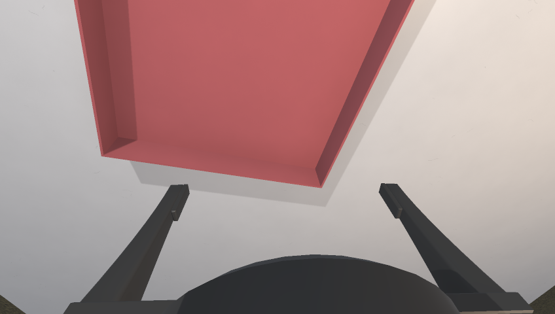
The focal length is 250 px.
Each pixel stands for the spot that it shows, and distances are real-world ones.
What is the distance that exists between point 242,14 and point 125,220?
304mm

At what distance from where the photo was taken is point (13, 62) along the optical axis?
0.704 ft

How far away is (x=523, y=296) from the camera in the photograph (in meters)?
0.608

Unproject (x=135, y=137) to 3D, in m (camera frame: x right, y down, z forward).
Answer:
(-0.149, -0.021, 0.263)

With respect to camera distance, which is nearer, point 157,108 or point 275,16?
point 275,16

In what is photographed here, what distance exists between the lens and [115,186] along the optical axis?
0.305 metres

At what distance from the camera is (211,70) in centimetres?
22.9

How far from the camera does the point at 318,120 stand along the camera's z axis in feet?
0.881

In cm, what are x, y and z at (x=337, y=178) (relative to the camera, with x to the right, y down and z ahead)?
(7.8, 2.8, 32.5)

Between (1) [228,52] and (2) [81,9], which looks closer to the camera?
(2) [81,9]

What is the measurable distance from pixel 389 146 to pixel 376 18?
0.476 ft

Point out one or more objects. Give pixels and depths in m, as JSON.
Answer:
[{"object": "tray", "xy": [233, 80], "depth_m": 0.236}]

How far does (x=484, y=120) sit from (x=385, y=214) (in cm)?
17.3

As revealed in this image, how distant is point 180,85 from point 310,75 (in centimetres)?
12.3

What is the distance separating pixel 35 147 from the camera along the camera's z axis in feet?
0.868

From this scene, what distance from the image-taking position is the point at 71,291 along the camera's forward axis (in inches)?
17.17

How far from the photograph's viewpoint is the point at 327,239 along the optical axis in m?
0.404

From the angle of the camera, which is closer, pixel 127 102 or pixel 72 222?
pixel 127 102
